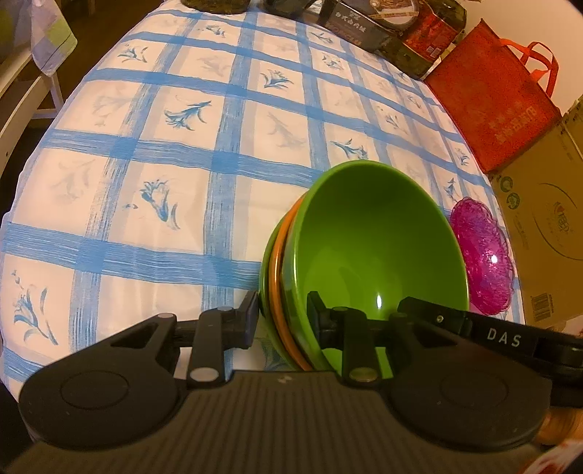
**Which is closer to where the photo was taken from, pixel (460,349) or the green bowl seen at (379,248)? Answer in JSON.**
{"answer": "pixel (460,349)"}

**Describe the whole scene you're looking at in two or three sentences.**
My black gripper is at a stack of nested green and orange bowls tipped on its side on a table with a blue and white patterned cloth. A shiny purple bowl lies to the right, near a red bag and a cardboard box. More containers sit along the far edge of the table.

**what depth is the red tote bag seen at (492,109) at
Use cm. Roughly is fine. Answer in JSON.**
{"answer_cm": 47}

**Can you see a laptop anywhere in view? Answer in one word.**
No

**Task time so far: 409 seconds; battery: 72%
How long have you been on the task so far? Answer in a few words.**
409 seconds

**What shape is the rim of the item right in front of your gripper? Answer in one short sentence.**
Its rim is round.

